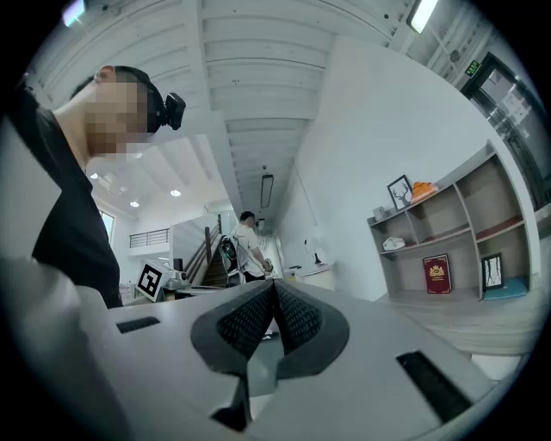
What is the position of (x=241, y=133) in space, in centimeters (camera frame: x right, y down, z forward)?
(-47.4, -120.4, 162.0)

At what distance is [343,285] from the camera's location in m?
1.39

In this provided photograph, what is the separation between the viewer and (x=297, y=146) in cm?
204.2

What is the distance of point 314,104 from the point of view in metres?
1.29

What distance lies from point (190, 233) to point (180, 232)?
557 mm

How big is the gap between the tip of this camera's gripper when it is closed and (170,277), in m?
0.24

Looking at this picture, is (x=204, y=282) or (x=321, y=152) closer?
(x=321, y=152)

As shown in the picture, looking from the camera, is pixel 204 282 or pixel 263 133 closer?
pixel 263 133

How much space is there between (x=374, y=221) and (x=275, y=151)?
1.84 metres

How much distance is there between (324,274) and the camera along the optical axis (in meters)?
1.15

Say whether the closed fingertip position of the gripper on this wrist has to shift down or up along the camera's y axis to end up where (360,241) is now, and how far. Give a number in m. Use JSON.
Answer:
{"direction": "down", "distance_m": 0.171}

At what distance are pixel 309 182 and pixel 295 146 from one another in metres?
0.69

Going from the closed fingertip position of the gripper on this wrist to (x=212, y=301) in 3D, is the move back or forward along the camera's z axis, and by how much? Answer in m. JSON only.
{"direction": "back", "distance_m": 0.034}

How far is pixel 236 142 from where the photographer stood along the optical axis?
5.734 feet

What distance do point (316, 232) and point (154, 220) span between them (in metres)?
5.67

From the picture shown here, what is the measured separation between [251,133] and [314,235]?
1.83 m

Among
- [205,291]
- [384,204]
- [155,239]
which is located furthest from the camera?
[155,239]

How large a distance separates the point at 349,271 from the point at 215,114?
2257 mm

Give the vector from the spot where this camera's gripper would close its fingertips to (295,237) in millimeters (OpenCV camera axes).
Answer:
(482, 387, 2826)

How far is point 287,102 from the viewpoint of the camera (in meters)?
1.22

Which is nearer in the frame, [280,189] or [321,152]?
[321,152]

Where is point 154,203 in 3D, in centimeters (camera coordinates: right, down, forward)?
(-453.5, -54.3, 384.9)

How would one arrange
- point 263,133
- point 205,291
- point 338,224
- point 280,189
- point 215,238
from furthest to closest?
point 215,238, point 280,189, point 263,133, point 338,224, point 205,291

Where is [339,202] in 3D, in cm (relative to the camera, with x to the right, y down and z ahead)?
(71.1, -16.8, 134.0)

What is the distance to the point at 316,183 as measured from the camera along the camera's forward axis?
5.732 ft

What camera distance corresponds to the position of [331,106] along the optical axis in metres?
1.08

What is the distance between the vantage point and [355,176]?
40.91 inches
